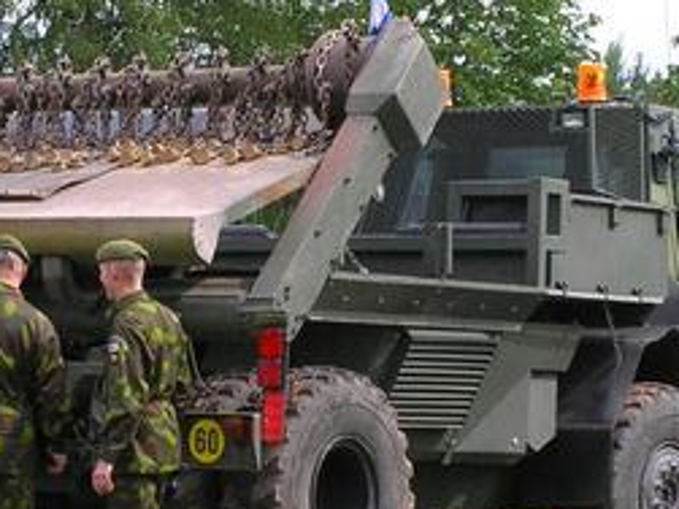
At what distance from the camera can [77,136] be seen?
14950 millimetres

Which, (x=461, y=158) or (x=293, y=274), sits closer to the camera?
(x=293, y=274)

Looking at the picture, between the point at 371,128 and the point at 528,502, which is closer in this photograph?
the point at 371,128

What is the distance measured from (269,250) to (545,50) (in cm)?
2713

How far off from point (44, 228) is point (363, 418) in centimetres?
184

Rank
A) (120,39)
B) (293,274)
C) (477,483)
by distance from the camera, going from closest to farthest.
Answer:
(293,274)
(477,483)
(120,39)

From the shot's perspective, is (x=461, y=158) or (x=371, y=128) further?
(x=461, y=158)

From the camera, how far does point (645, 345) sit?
16963mm

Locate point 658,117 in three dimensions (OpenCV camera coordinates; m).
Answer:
(1.80, -0.77, 17.26)

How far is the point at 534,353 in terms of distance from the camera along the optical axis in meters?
16.0

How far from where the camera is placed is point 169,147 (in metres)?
14.4

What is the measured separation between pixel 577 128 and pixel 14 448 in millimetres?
5172

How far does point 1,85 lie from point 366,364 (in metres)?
2.31

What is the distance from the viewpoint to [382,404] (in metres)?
14.5

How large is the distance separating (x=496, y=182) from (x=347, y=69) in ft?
6.93

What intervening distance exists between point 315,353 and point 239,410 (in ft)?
4.52

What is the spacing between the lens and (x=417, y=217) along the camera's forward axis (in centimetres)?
1703

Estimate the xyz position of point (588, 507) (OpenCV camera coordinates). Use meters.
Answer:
(1.36, 1.38, 16.65)

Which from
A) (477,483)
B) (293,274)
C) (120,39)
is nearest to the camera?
(293,274)

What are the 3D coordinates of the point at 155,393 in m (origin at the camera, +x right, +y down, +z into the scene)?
(-0.78, 0.59, 12.95)

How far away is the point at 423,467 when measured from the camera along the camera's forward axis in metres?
16.1

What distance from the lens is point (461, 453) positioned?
15649 mm

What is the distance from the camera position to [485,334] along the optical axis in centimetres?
1549
